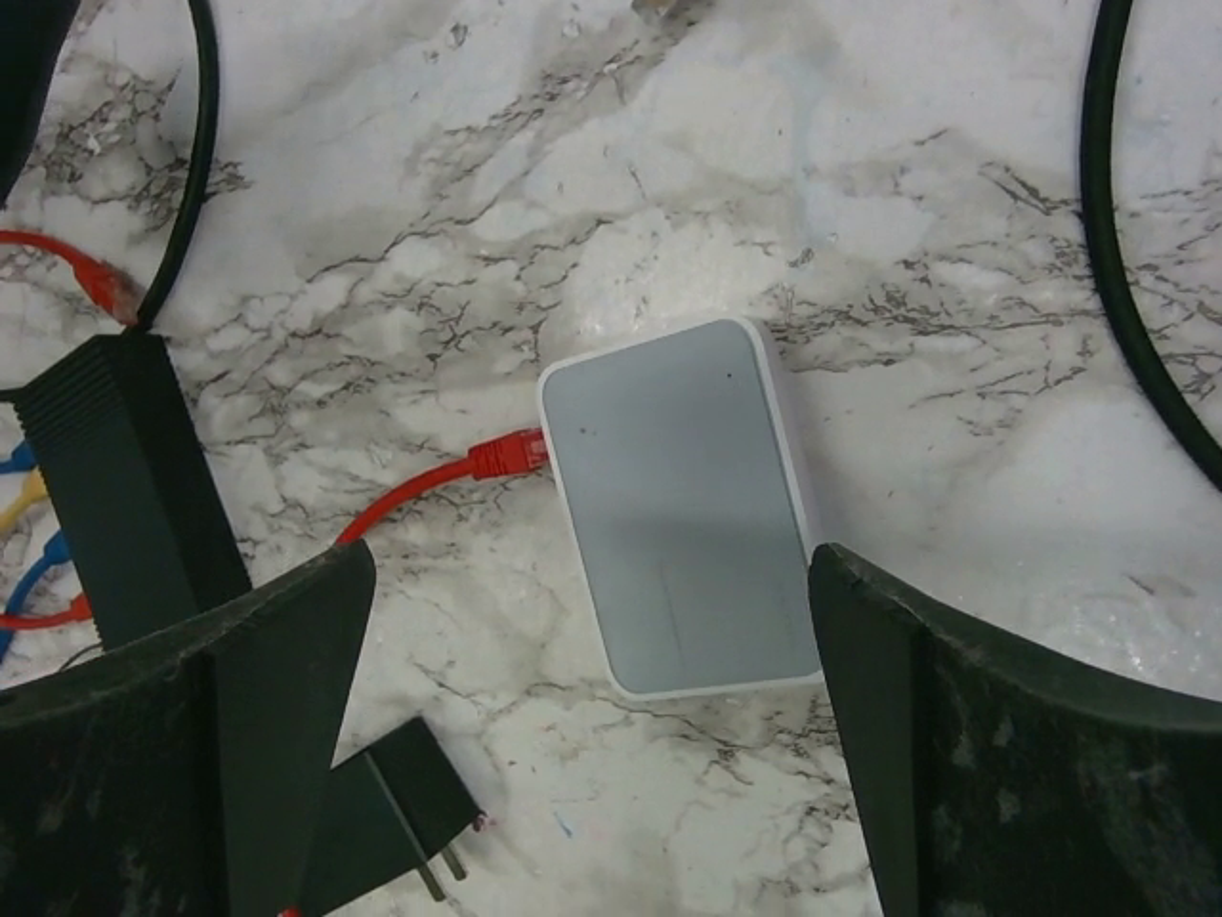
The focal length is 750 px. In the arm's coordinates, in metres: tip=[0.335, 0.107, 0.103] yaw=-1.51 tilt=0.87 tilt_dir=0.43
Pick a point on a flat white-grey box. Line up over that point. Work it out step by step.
Flat white-grey box: at (676, 507)
Going straight down, the gripper lands at: (689, 516)
Gap right in the image ≈ -0.004 m
Gap up in the image ≈ 0.002 m
Image right, in the arm's axes = (cos(yaw), sin(yaw)) = (cos(-1.51), sin(-1.51)) = (0.061, -0.998)
Image up, in the arm's axes = (-sin(yaw), cos(yaw)) = (0.998, 0.061)
Move = gap right × image right + gap up × image up = -0.004 × (0.061, -0.998) + 0.002 × (0.998, 0.061) = (0.002, 0.004) m
Target = tip + move = (0.335, 0.107) + (0.002, 0.004) = (0.337, 0.111) m
Length of the move = √(0.002² + 0.004²) = 0.004 m
Lined up to begin with (within 0.02 m)? 0.004 < 0.02, so yes
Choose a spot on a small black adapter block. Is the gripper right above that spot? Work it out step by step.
Small black adapter block: at (392, 822)
Going straight down, the gripper lands at: (689, 516)
Gap right in the image ≈ -0.105 m
Gap up in the image ≈ -0.109 m
Image right, in the arm's axes = (cos(yaw), sin(yaw)) = (cos(-1.51), sin(-1.51)) = (0.061, -0.998)
Image up, in the arm's axes = (-sin(yaw), cos(yaw)) = (0.998, 0.061)
Move = gap right × image right + gap up × image up = -0.105 × (0.061, -0.998) + (-0.109) × (0.998, 0.061) = (-0.115, 0.098) m
Target = tip + move = (0.335, 0.107) + (-0.115, 0.098) = (0.220, 0.205) m
Length of the move = √((-0.115)² + 0.098²) = 0.151 m
Lined up (within 0.02 m)? 0.151 ≥ 0.02, so no
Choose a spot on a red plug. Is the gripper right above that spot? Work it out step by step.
Red plug: at (506, 453)
Going straight down, the gripper lands at: (689, 516)
Gap right in the image ≈ -0.062 m
Gap up in the image ≈ 0.017 m
Image right, in the arm's axes = (cos(yaw), sin(yaw)) = (cos(-1.51), sin(-1.51)) = (0.061, -0.998)
Image up, in the arm's axes = (-sin(yaw), cos(yaw)) = (0.998, 0.061)
Move = gap right × image right + gap up × image up = -0.062 × (0.061, -0.998) + 0.017 × (0.998, 0.061) = (0.013, 0.063) m
Target = tip + move = (0.335, 0.107) + (0.013, 0.063) = (0.348, 0.170) m
Length of the move = √(0.013² + 0.063²) = 0.064 m
Lined up (within 0.02 m)? 0.064 ≥ 0.02, so no
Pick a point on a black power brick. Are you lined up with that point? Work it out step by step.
Black power brick: at (115, 480)
Going straight down, the gripper lands at: (689, 516)
Gap right in the image ≈ -0.237 m
Gap up in the image ≈ 0.005 m
Image right, in the arm's axes = (cos(yaw), sin(yaw)) = (cos(-1.51), sin(-1.51)) = (0.061, -0.998)
Image up, in the arm's axes = (-sin(yaw), cos(yaw)) = (0.998, 0.061)
Move = gap right × image right + gap up × image up = -0.237 × (0.061, -0.998) + 0.005 × (0.998, 0.061) = (-0.009, 0.237) m
Target = tip + move = (0.335, 0.107) + (-0.009, 0.237) = (0.326, 0.344) m
Length of the move = √((-0.009)² + 0.237²) = 0.237 m
Lined up (within 0.02 m)? 0.237 ≥ 0.02, so no
